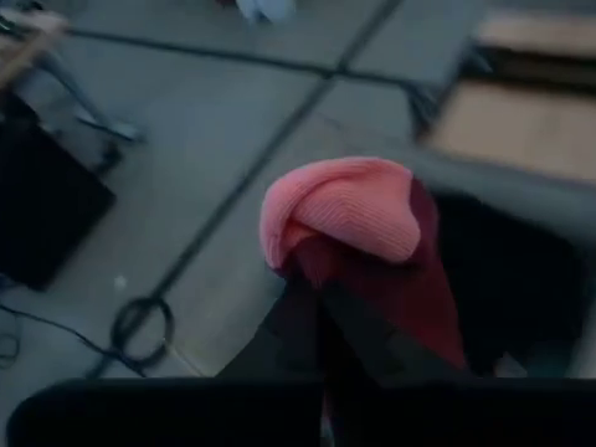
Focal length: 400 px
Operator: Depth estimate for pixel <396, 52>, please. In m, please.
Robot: 2.19
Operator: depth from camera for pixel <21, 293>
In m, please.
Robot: 2.05
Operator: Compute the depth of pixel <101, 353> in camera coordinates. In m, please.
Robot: 1.68
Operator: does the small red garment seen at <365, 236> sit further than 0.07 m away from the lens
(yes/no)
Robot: yes
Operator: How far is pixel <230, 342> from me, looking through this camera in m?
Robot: 0.40
